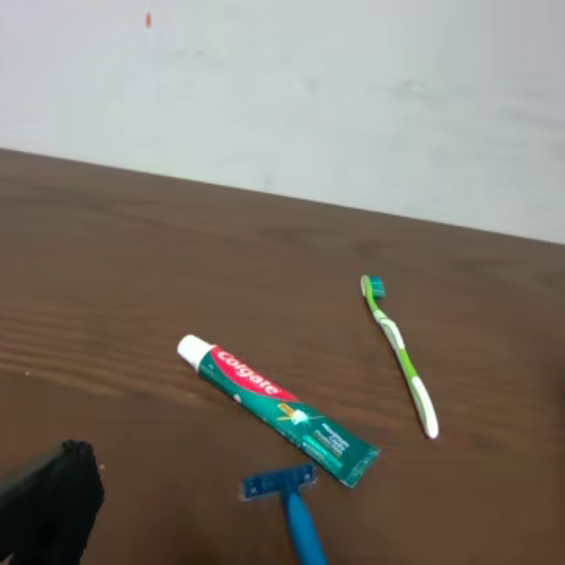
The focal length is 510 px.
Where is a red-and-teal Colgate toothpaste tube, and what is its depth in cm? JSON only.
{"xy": [344, 454], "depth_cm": 29.2}
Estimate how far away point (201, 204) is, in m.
0.559
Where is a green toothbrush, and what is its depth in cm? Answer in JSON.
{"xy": [372, 284], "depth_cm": 45.3}
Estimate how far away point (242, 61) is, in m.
0.534
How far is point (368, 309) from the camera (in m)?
0.441
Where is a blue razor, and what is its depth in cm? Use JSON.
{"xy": [284, 481], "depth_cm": 28.1}
